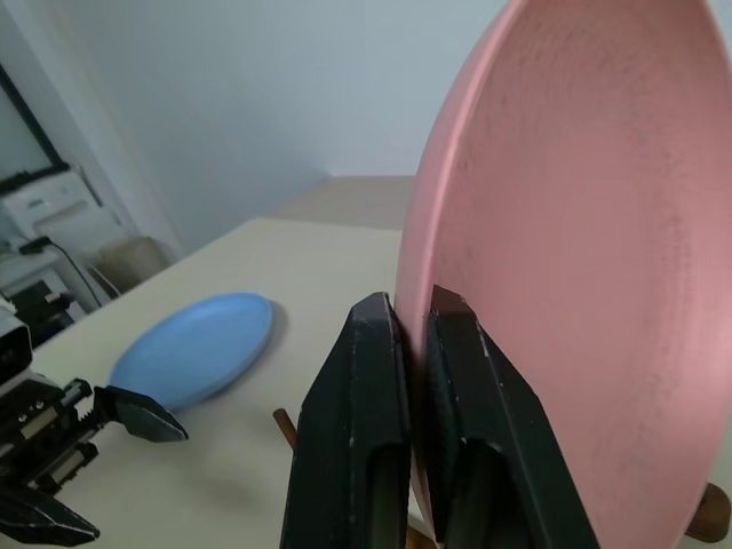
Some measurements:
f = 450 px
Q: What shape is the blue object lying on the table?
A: Round
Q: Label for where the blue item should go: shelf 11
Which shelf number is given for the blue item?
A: The blue item should go on shelf 11.
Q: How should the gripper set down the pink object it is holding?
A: Tilt it level and lower it gently onto the table before opening the jaws.
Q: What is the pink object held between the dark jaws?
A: A plate
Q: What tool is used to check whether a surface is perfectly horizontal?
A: A spirit level
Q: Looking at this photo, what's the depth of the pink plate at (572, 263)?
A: Roughly 0.14 m from the viewpoint.
